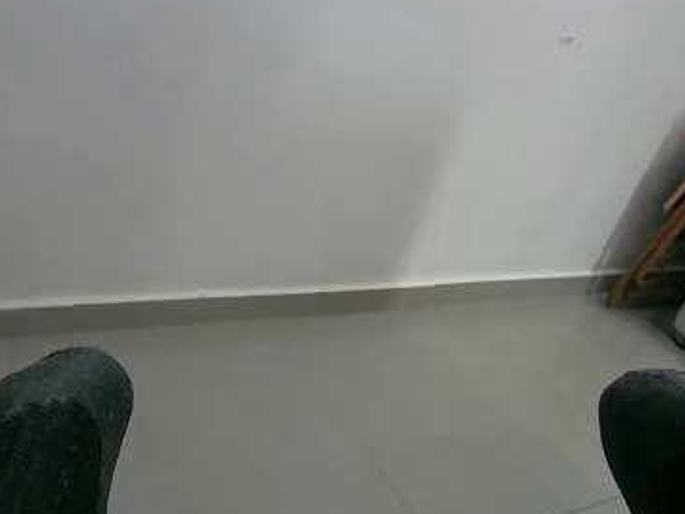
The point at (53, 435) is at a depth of 7 cm.
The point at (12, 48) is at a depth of 92 cm.
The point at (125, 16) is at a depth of 97 cm.
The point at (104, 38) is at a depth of 97 cm.
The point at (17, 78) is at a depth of 95 cm.
